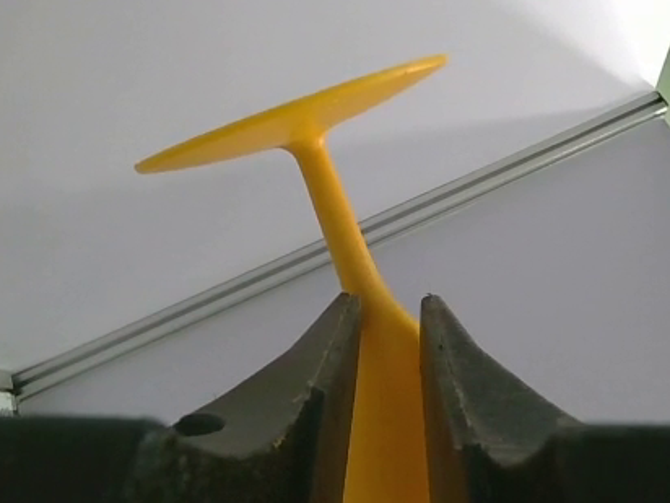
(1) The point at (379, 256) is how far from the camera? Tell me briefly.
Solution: 858 mm from the camera.
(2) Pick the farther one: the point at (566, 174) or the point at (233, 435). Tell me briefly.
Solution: The farther one is the point at (566, 174).
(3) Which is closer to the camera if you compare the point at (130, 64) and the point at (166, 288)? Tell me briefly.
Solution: The point at (130, 64).
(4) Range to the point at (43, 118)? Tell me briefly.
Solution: The point at (43, 118) sits about 482 mm away.
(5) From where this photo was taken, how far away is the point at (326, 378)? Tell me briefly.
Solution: Roughly 96 mm.
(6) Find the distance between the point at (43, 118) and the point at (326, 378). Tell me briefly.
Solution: My estimate is 455 mm.
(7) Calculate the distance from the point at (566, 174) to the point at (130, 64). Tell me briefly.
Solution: About 602 mm.
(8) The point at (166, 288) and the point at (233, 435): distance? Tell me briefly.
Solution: Looks like 769 mm.
